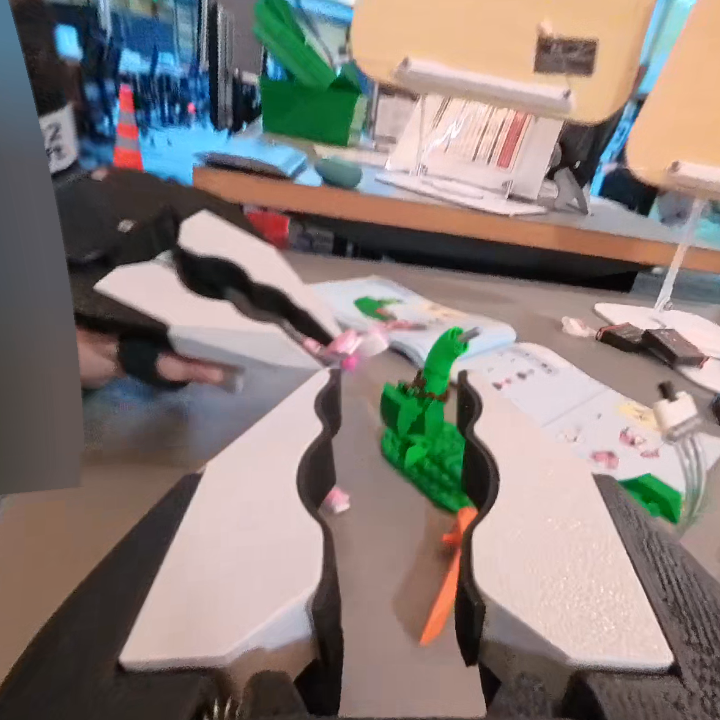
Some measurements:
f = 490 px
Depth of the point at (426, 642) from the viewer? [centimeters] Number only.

17.6

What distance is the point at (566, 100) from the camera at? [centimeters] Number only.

58.8

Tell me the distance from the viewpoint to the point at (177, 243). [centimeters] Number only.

23.8

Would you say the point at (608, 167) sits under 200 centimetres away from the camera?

no

